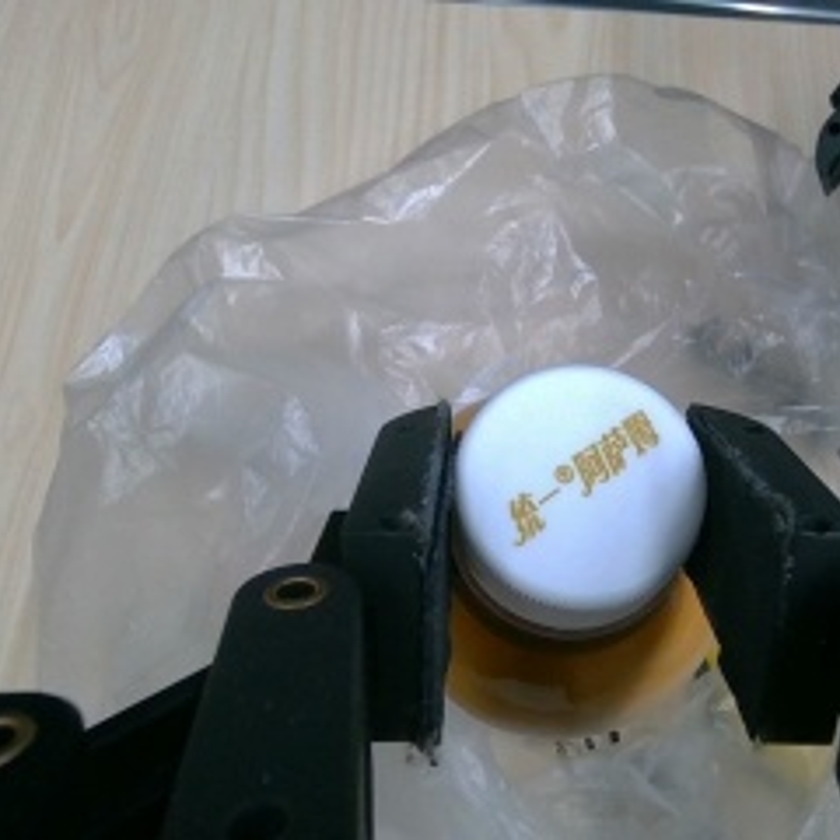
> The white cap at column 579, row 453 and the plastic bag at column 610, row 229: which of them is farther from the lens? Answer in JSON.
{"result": "plastic bag"}
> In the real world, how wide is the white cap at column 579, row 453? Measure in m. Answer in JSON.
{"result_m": 0.029}
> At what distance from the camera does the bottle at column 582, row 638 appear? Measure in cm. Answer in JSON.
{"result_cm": 9.2}
